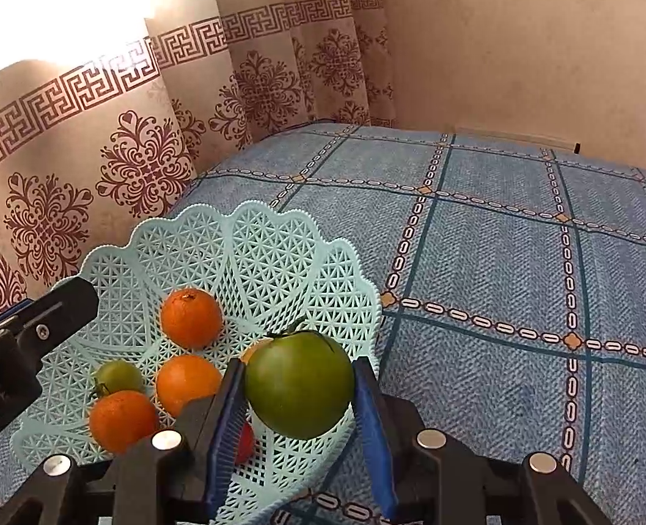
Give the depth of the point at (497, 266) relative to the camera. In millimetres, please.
252 mm

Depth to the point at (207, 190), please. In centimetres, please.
37.8 cm

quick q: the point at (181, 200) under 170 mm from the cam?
no

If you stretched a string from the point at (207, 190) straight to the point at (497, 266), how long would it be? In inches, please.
11.3 in

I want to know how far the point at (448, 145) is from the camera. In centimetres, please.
41.0 cm

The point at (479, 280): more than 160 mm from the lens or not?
yes

